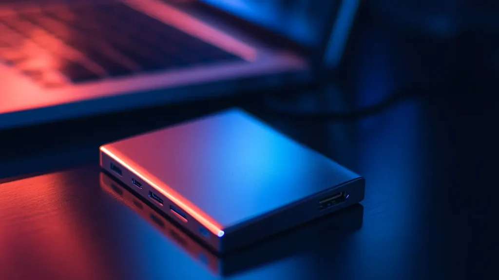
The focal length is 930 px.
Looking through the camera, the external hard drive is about 41.6 centimeters away.
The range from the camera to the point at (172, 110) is 54.3 centimeters.
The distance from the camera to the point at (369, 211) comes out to 43.3 centimeters.
